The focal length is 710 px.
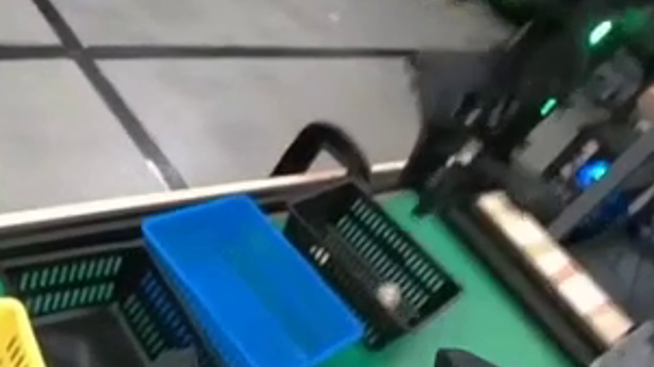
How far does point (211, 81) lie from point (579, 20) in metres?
2.226

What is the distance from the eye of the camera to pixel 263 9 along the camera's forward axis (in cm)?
337.2

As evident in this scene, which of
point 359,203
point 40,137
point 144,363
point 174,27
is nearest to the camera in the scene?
point 144,363

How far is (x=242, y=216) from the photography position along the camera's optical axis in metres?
0.587

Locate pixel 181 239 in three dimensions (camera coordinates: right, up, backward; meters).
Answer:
(-0.115, -0.044, -0.545)

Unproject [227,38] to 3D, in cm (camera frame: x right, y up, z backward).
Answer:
(-42.2, 59.5, -296.9)

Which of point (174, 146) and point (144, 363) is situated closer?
point (144, 363)

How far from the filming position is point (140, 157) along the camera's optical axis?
207.6 cm

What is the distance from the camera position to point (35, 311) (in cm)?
45.1

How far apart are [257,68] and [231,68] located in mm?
148

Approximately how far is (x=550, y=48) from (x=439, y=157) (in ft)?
0.383

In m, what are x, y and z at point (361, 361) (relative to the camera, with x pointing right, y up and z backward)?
(0.029, -0.155, -0.604)

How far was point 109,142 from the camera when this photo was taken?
6.737 feet

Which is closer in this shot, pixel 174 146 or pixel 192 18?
pixel 174 146

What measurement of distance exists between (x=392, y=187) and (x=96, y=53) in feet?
5.916

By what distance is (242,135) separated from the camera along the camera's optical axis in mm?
2460

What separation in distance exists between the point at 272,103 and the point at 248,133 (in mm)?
303

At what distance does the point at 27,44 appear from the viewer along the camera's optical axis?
2.211m

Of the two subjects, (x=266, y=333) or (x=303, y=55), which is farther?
(x=303, y=55)

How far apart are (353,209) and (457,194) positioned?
0.145 meters

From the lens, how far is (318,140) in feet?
2.603

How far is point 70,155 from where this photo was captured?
1909 millimetres

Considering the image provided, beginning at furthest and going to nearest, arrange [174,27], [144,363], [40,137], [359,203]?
[174,27]
[40,137]
[359,203]
[144,363]
